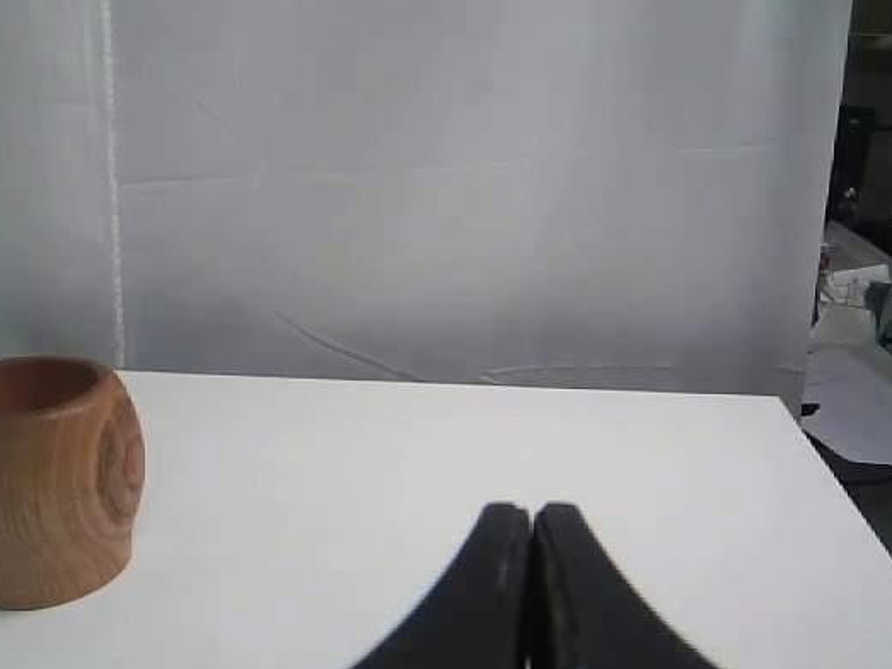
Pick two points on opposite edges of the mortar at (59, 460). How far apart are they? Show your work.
Real span: about 13.0 cm
Edge pixels: (59, 359), (59, 605)
Span in pixels = 605 - 359 = 246 px
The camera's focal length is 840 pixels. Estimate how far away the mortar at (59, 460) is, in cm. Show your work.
Distance = focal length * real span / span in pixels = 840 * 13.0 / 246 = 44.4 cm
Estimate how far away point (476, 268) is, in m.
0.80
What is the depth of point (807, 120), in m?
0.74
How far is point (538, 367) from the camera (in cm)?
83.5
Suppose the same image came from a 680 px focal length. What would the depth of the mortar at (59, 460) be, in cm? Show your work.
Distance = focal length * real span / span in pixels = 680 * 13.0 / 246 = 35.9 cm
